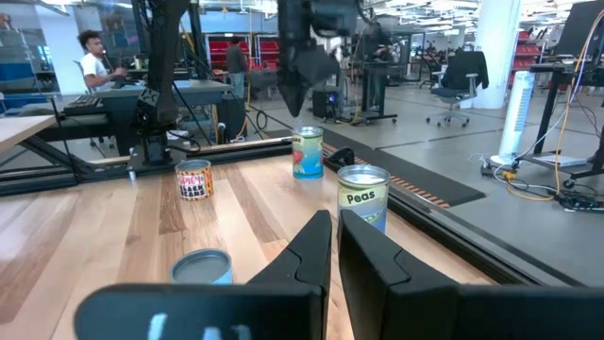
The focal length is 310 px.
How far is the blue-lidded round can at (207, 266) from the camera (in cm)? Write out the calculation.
Real size: about 6.5 cm
Endpoints: (172, 266), (230, 266)
Size in the image = 230 - 172 = 58 px
Distance from the camera = focal length * real size / size in the image = 310 * 6.5 / 58 = 34.7 cm
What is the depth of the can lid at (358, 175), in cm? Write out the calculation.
Real size: about 6.6 cm
Endpoints: (338, 175), (389, 175)
Size in the image = 389 - 338 = 51 px
Distance from the camera = focal length * real size / size in the image = 310 * 6.6 / 51 = 40.1 cm
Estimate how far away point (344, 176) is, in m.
0.399
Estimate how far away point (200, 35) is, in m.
1.485
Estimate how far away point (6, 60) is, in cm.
388.5
